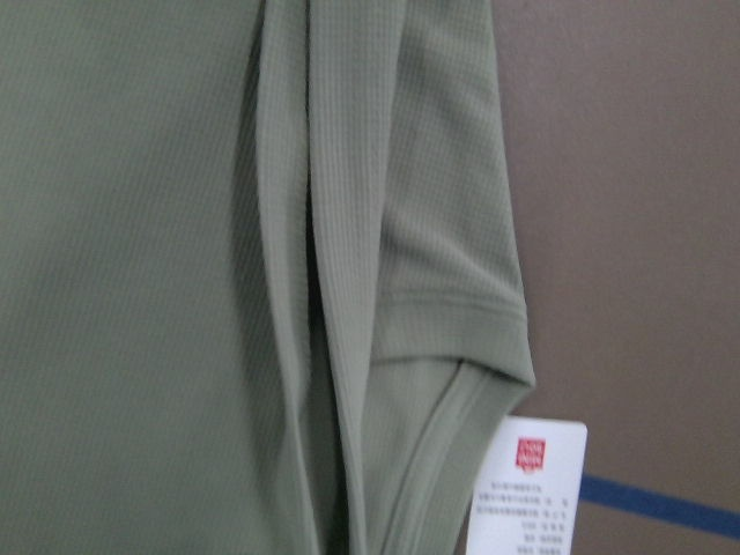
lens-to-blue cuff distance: no blue cuff in this image
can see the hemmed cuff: yes
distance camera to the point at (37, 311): 16.6 centimetres
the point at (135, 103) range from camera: 16.9 centimetres
